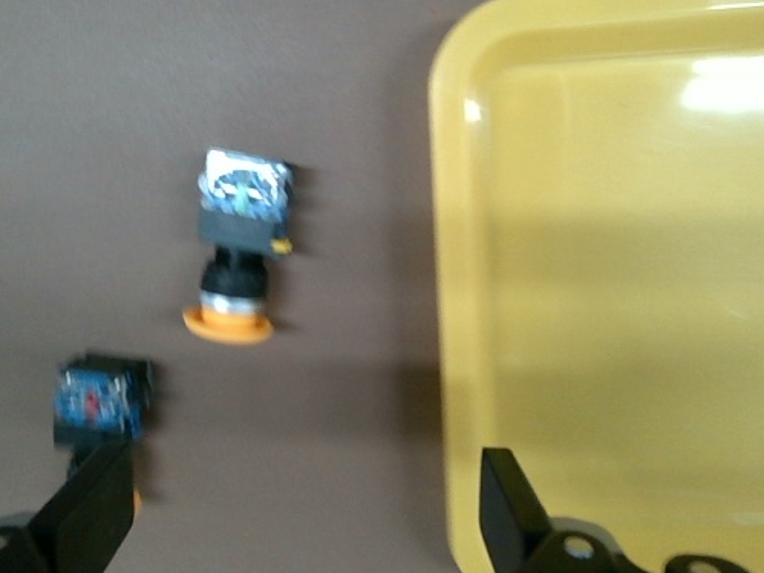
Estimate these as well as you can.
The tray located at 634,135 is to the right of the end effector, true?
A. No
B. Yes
B
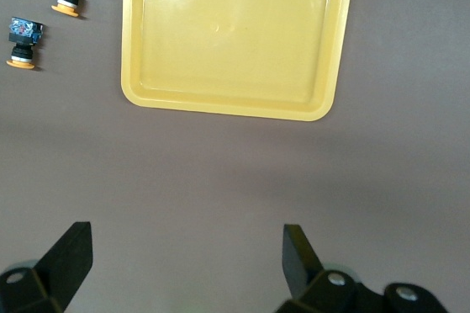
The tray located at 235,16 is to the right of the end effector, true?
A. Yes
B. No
A
